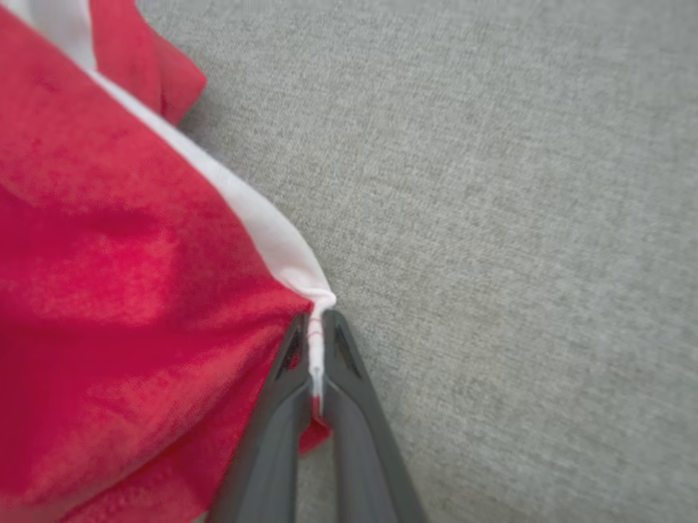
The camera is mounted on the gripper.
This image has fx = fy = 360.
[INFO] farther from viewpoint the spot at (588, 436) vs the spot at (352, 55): the spot at (352, 55)
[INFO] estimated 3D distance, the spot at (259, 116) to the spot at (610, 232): 11 cm
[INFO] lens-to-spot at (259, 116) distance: 13 cm
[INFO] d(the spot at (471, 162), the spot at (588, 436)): 8 cm
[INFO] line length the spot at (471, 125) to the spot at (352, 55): 5 cm
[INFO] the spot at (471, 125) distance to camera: 12 cm
